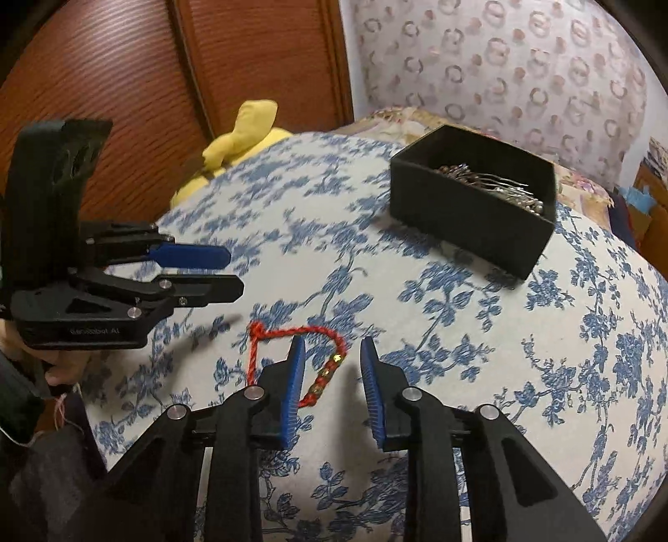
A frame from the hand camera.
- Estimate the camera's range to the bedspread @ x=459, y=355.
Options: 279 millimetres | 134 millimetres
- 134 millimetres
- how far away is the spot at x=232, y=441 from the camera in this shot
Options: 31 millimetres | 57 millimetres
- 57 millimetres
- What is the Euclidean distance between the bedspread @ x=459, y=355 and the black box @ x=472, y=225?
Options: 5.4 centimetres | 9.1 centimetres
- 9.1 centimetres
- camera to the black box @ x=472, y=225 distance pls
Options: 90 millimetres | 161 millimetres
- 161 millimetres
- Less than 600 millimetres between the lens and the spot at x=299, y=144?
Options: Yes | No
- Yes
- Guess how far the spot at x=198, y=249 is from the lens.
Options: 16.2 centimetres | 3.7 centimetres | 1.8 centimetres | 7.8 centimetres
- 16.2 centimetres
